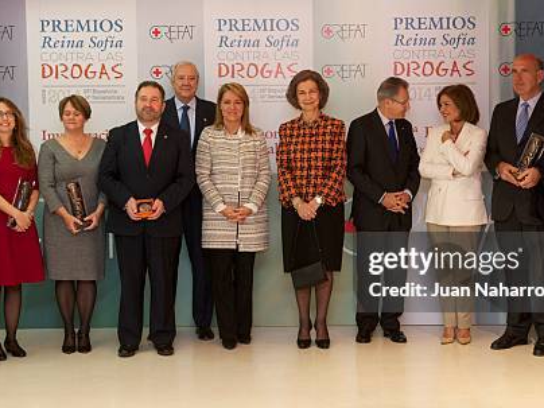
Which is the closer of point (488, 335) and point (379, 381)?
point (379, 381)

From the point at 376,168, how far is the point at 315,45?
49.8 inches

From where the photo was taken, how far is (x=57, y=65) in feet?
23.4

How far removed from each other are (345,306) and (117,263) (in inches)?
69.9

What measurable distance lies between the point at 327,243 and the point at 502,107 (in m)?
1.50

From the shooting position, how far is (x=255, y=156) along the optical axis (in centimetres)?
630

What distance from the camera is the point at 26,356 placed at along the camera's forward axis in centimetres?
627

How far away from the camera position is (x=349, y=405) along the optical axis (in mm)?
5005

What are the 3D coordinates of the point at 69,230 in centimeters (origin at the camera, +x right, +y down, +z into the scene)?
(-134, 18, 621)

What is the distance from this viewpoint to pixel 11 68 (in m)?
7.14

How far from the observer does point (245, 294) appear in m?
6.44

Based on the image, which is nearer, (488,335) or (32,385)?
(32,385)

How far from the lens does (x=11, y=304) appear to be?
6.17m

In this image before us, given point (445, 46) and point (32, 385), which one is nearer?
point (32, 385)

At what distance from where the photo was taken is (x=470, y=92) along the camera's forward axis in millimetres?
6377

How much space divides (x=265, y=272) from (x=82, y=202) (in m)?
1.73

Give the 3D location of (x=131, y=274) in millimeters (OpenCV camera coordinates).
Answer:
(-931, 463, 6214)

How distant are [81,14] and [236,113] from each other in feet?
5.59

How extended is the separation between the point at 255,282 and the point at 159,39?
199cm

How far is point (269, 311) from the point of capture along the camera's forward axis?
7.26 meters

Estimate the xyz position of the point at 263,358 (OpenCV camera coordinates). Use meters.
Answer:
(-0.06, 1.01, 6.10)
